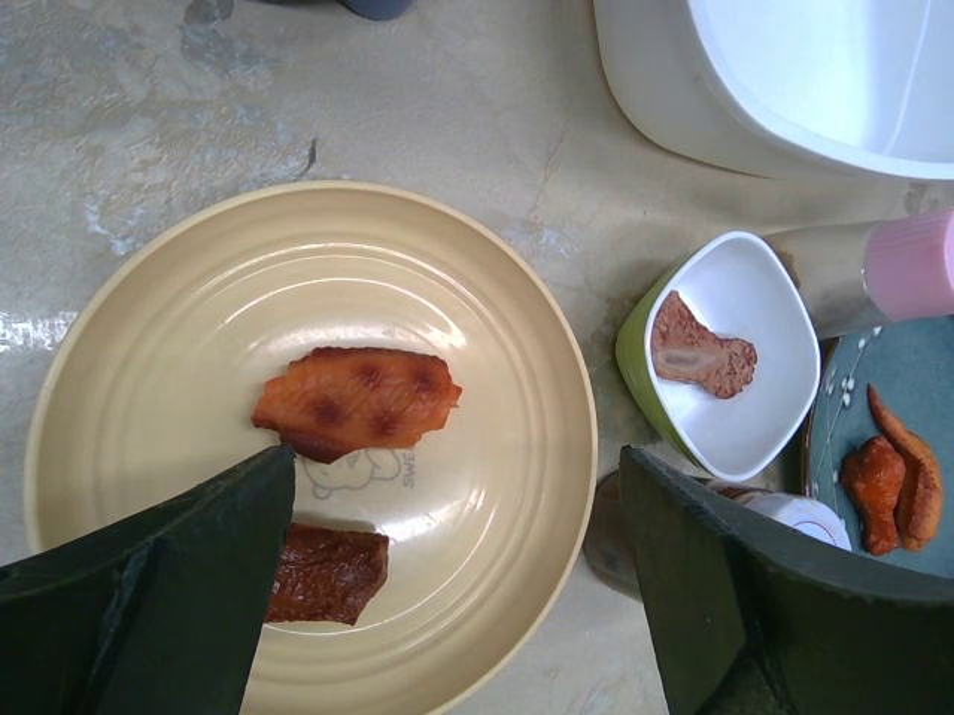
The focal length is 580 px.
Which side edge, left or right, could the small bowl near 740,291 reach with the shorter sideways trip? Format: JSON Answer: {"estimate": "right"}
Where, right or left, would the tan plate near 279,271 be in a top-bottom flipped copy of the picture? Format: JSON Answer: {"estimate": "left"}
